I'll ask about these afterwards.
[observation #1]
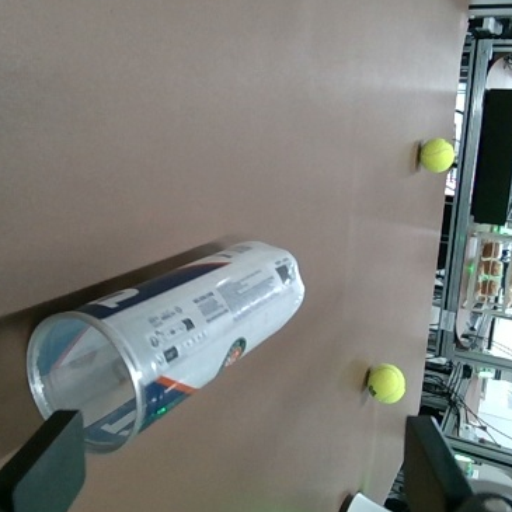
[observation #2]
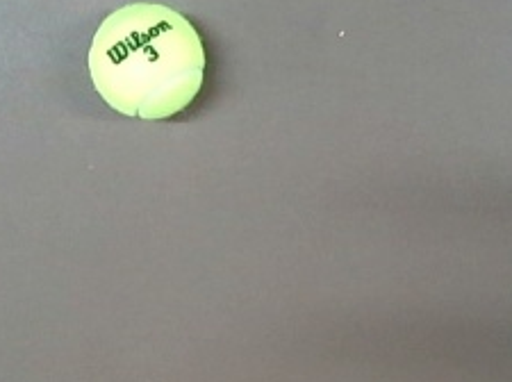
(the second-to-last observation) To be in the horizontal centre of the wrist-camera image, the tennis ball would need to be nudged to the left.
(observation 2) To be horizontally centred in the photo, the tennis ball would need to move right.
